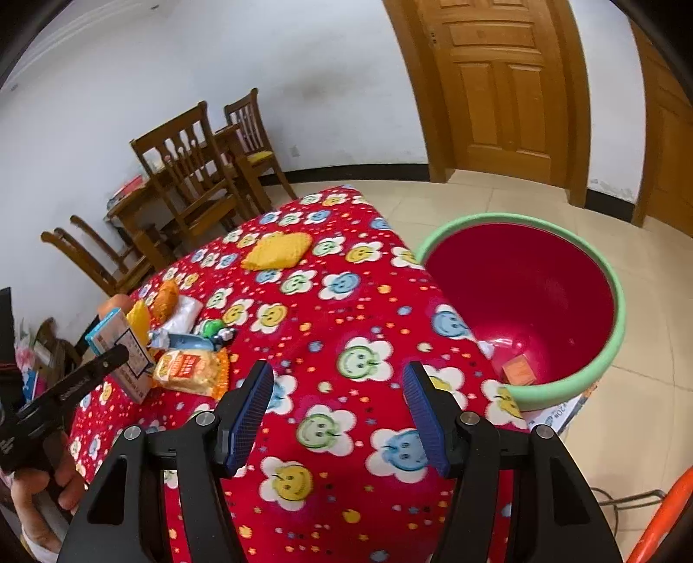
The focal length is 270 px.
> Where in the image can you see a red bin?
(546,299)
